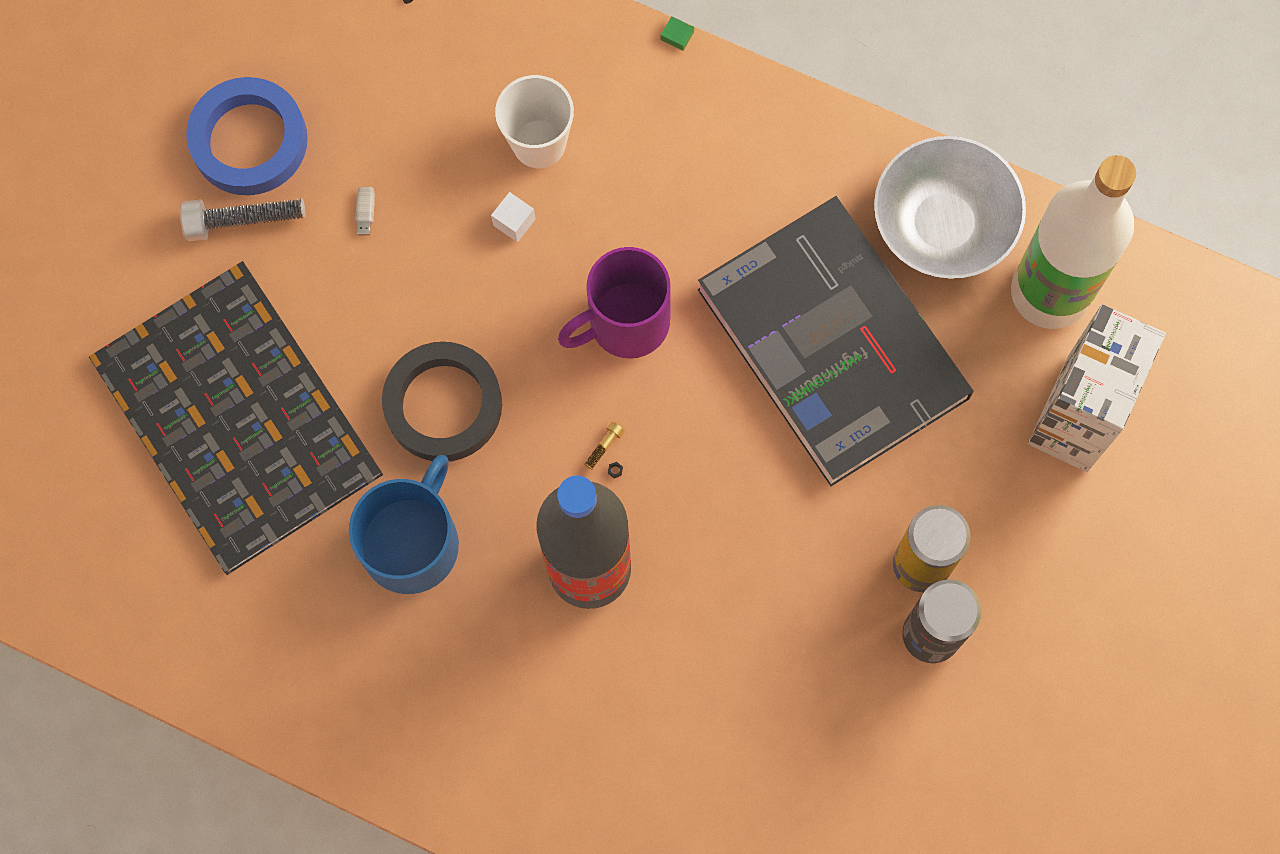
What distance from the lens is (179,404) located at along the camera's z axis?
196.6cm

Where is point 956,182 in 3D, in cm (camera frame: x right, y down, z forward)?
(30.1, -23.3, 202.2)

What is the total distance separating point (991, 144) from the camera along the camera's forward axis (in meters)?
2.90

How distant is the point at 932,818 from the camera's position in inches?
73.90

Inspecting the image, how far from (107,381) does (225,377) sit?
11.0 cm

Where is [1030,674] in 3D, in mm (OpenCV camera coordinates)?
(351, 223, 1909)

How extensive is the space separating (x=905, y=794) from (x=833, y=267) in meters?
0.49

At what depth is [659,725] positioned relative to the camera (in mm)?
1900

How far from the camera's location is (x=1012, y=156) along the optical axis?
113.98 inches

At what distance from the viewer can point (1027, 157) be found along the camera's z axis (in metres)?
2.90

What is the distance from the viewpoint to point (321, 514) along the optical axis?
1952 mm

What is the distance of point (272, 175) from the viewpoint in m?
2.01

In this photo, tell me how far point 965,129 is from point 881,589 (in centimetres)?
114.6

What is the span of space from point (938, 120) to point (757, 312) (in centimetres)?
103.8

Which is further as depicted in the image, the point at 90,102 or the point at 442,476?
the point at 90,102

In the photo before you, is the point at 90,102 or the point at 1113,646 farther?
the point at 90,102
